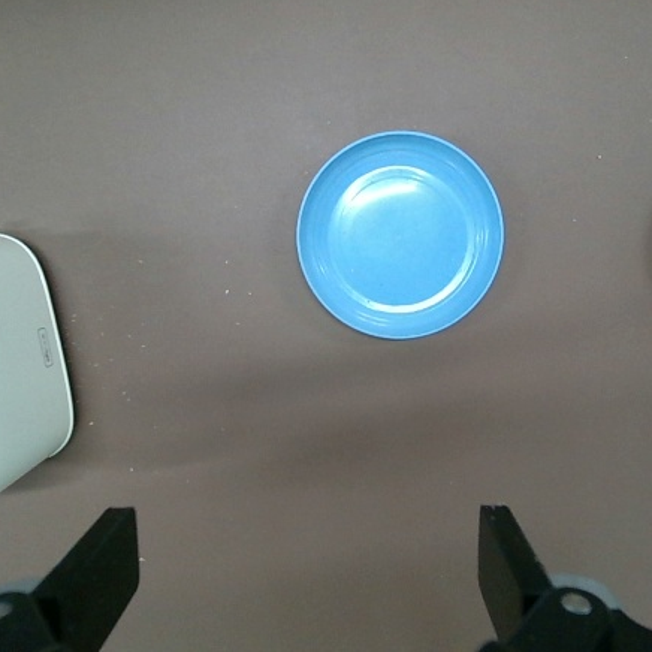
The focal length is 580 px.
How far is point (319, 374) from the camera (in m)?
0.593
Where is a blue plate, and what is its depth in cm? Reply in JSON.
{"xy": [400, 232], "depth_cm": 57.0}
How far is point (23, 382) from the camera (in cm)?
50.1
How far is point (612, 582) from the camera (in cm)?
62.2
